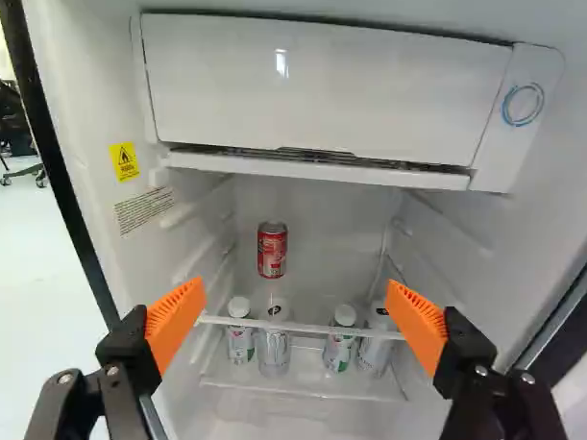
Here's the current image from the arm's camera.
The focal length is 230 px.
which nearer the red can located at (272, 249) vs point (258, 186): the red can located at (272, 249)
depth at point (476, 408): 82 mm
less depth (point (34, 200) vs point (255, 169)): point (255, 169)
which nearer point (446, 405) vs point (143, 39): point (143, 39)
